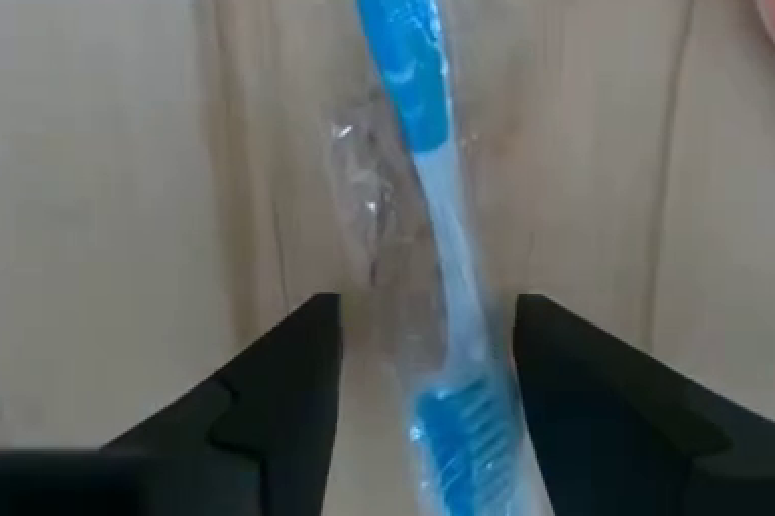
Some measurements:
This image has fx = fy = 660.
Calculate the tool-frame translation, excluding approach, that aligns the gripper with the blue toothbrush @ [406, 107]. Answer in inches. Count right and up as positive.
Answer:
-0.2, 1.3
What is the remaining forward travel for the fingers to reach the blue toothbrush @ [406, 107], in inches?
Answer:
0.4
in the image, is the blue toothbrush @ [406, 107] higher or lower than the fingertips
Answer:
higher
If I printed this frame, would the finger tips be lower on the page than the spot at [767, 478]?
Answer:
no
